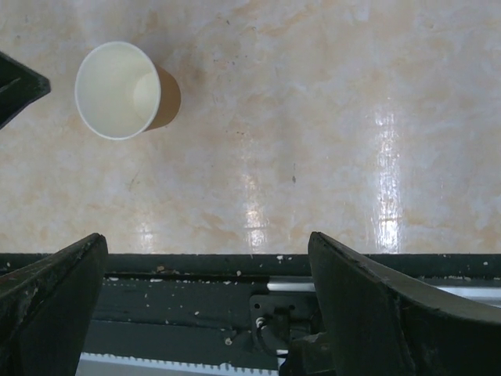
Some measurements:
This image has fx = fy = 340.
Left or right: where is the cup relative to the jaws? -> Left, judging by the image.
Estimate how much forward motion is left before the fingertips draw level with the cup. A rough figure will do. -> The cup is 27 cm ahead.
